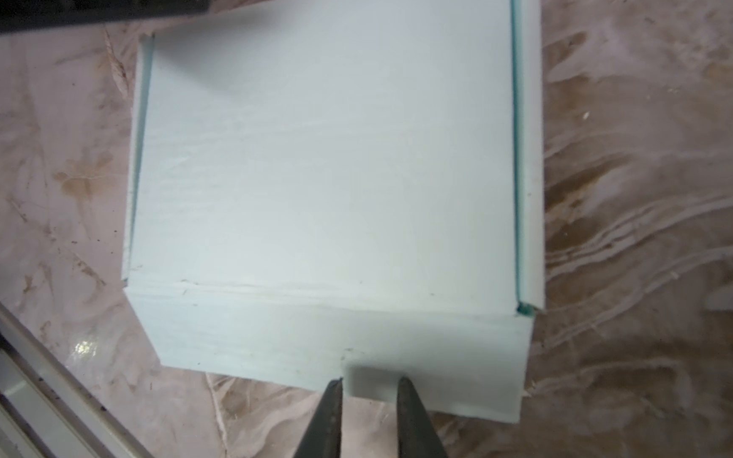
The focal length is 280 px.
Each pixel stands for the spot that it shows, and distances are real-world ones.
How far is point (107, 113) to point (55, 425)? Round it.
19 centimeters
What's the camera's distance to point (107, 113)? Round it.
19 centimeters
Estimate the distance from the camera to point (461, 418). Round it.
11 centimeters
